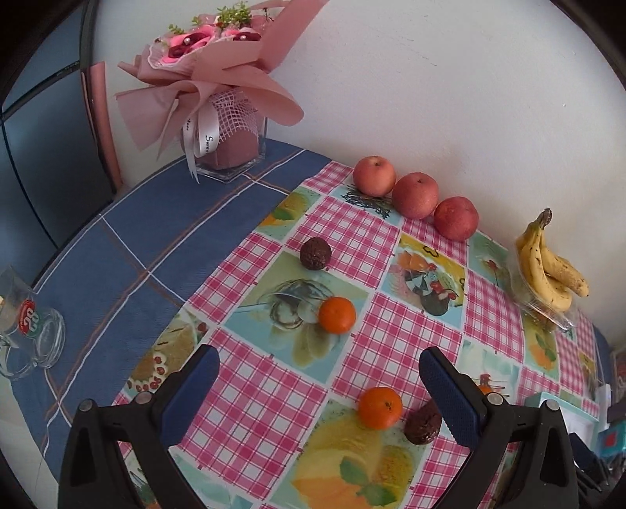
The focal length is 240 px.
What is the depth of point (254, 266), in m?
0.266
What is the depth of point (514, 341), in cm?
24.2
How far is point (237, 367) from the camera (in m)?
0.199
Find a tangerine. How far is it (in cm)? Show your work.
Pixel: (337, 313)
Opposite edges: (318, 312), (356, 317)
Apparent size = sqrt((356 - 318)**2 + (317 - 312)**2) = 38 px
Real size ~ 3.6 cm
Depth = focal length * real size / apparent size = 240 * 3.6 / 38 = 22.7 cm
